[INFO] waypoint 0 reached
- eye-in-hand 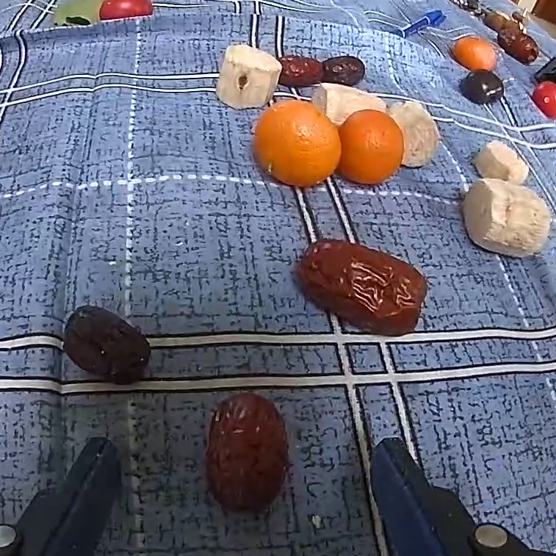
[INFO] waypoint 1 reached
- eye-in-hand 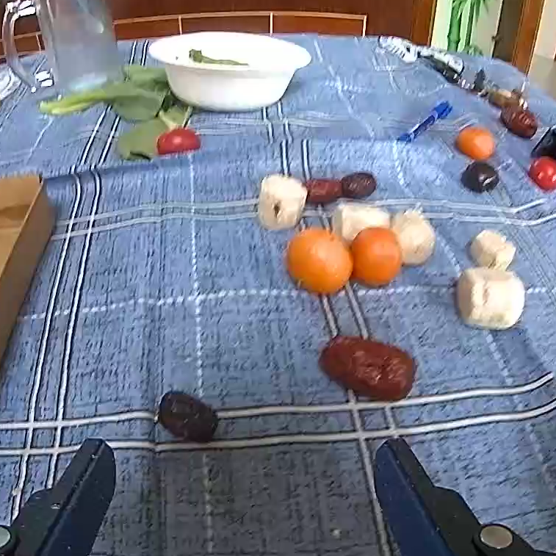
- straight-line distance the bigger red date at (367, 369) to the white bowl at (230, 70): 10.8 in.
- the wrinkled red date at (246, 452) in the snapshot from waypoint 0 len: 1.3 in.
